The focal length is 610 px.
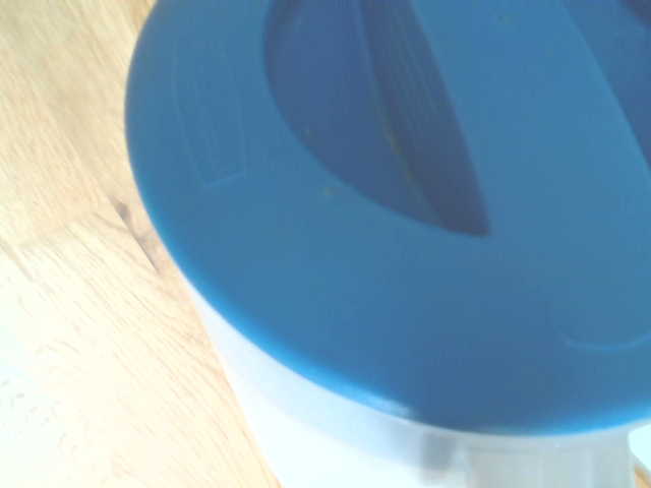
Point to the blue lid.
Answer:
[407,202]

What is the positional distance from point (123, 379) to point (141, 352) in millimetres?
26

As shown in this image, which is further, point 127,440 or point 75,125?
point 127,440

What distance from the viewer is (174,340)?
41.3 cm

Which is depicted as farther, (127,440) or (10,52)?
(127,440)

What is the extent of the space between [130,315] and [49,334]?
1.88 inches

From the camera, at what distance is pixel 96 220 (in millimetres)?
345

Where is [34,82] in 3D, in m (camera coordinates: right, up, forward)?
(-0.137, 0.077, 0.293)

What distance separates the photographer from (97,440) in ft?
1.440

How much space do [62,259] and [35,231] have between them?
0.024 m

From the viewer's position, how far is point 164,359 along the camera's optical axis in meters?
0.419

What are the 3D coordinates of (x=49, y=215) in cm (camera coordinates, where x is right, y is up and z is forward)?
(-14.8, 1.6, 33.3)

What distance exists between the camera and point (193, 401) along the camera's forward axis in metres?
0.450

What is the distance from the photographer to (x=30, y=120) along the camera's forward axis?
30.2 centimetres

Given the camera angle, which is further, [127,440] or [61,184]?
[127,440]

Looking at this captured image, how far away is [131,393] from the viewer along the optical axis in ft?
1.400

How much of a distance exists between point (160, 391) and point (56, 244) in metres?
0.141

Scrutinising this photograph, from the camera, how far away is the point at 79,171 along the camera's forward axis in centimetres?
32.5
